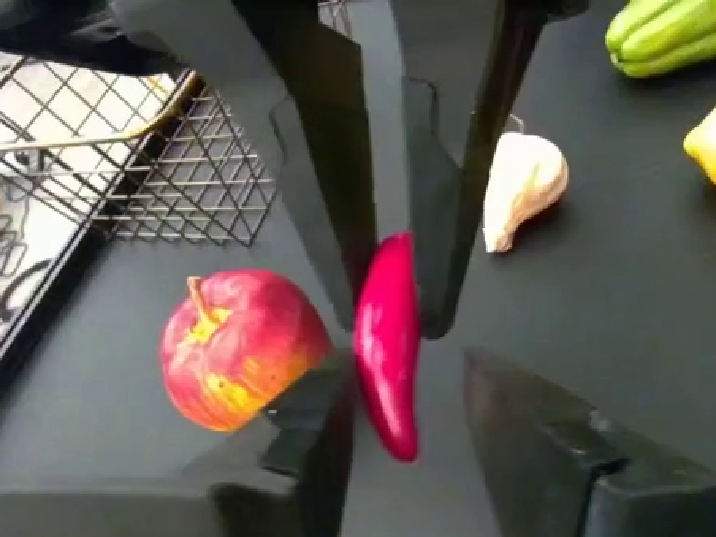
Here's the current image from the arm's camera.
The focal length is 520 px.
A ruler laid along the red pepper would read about 5 centimetres.
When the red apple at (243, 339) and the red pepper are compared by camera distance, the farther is the red apple.
